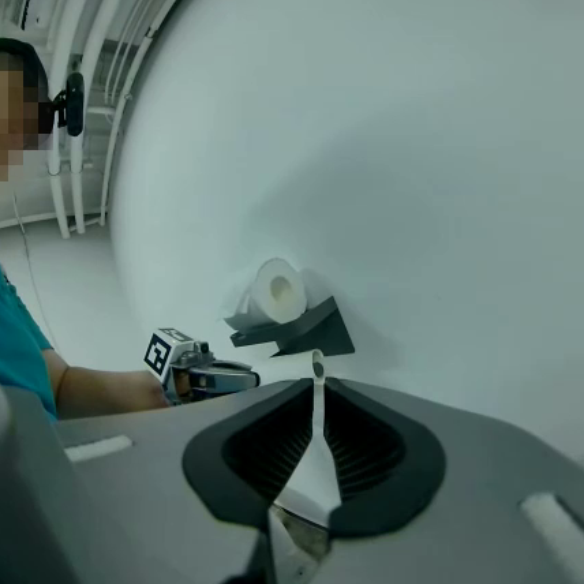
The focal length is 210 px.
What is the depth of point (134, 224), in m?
0.862
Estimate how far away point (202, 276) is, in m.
0.504
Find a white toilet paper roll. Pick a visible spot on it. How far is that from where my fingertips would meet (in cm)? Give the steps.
Where the fingertips would meet: pixel (309, 375), depth ≈ 10.7 cm
White toilet paper roll: pixel (276, 298), depth ≈ 27.8 cm
Forward = object depth − fingertip depth = 27.8 − 10.7 = 17.1 cm
Right of the fingertips ≈ -5.6 cm
Down from the fingertips ≈ -2.6 cm
Straight-line distance = √(forward² + right² + down²) = √(17.1² + (-5.6)² + (-2.6)²) = 18.2 cm
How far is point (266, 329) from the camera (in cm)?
26.3
